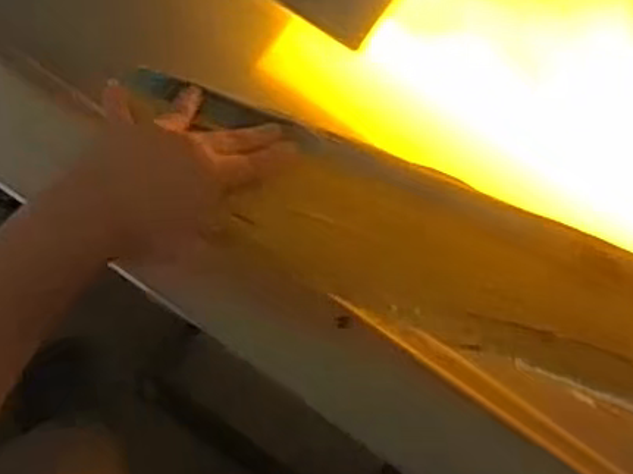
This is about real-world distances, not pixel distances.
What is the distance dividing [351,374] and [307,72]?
0.379m

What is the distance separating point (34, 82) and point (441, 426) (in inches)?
16.62

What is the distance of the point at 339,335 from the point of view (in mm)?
751

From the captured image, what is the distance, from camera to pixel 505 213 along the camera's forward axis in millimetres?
652

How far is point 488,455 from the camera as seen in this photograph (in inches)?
28.03

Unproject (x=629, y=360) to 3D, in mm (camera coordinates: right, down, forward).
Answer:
(207, 81, 600)

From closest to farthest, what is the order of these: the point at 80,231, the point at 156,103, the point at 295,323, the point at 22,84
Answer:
the point at 80,231, the point at 156,103, the point at 22,84, the point at 295,323

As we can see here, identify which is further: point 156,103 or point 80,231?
point 156,103

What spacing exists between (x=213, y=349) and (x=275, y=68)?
1.386ft

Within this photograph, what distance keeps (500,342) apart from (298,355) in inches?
8.39

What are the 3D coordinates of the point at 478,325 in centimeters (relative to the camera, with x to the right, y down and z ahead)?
(10.7, 5.8, 59.9)

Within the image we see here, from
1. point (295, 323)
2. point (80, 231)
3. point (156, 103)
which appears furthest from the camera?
point (295, 323)

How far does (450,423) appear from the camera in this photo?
2.372 ft

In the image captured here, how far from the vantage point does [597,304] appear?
2.045ft

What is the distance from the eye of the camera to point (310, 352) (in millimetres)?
759

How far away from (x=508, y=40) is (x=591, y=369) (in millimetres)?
460

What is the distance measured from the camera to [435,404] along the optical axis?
0.726 m

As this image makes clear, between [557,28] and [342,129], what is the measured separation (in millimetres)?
255

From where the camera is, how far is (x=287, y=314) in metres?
0.752

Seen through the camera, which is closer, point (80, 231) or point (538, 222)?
point (80, 231)

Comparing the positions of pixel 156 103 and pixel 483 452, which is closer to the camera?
pixel 156 103

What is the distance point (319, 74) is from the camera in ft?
3.231

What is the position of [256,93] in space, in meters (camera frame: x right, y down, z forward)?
(-0.066, -0.157, 0.965)
